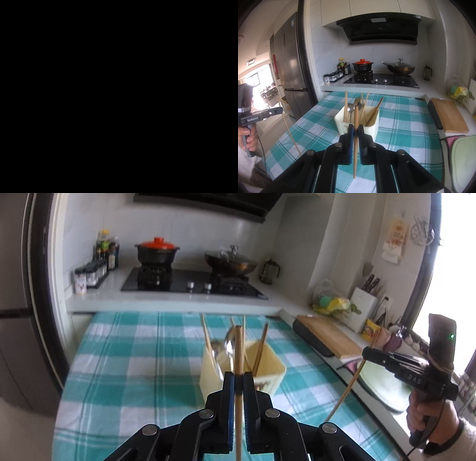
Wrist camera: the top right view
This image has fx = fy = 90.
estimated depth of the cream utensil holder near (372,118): 362 millimeters
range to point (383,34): 861 millimeters
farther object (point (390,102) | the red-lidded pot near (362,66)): the red-lidded pot near (362,66)
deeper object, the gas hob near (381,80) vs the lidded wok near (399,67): the gas hob
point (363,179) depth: 212 millimeters
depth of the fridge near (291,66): 913 millimeters
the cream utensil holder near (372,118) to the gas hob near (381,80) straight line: 631 millimeters
